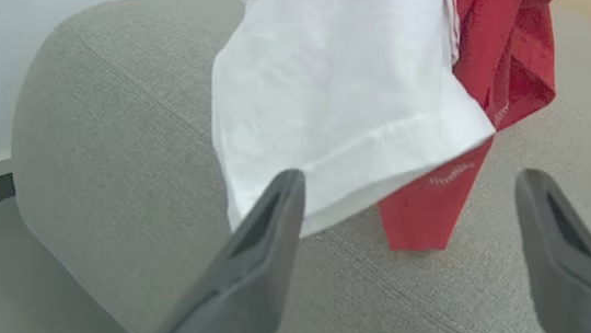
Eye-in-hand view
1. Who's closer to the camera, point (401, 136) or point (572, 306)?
Weighing point (401, 136) against point (572, 306) for camera distance, the nearer is point (572, 306).
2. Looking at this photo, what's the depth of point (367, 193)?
From the viewpoint of this photo, point (367, 193) is 18.8 centimetres away.
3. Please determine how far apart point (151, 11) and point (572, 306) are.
In the real scene, point (151, 11) and point (572, 306) are separated by 52.6 centimetres, point to point.
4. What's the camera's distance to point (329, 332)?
Measured from the camera, point (329, 332) is 36.5 centimetres away.
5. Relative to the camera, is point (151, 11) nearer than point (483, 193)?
No
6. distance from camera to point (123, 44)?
Point (123, 44) appears at a camera distance of 49.8 centimetres.
